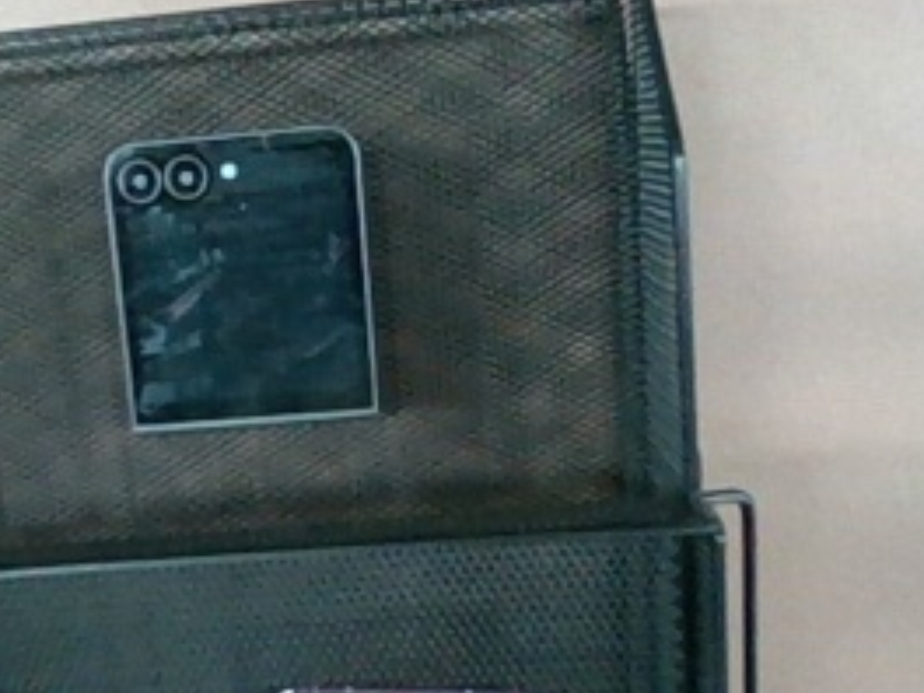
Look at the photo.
The small black squarish phone measures 7.1cm across.
